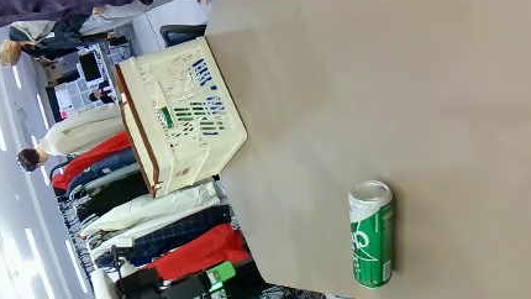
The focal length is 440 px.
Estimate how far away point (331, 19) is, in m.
0.470
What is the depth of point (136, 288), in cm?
63.0
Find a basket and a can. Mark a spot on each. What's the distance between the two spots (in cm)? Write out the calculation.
Basket: at (184, 125), depth ≈ 88.1 cm
Can: at (371, 199), depth ≈ 52.0 cm
Difference in the image plane ≈ 30.8 cm
Depth difference = 88.1 − 52.0 = 36.1 cm
Total distance = √(difference in the image plane² + depth difference²) = √(30.8² + 36.1²) = 47.5 cm
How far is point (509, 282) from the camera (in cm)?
35.3
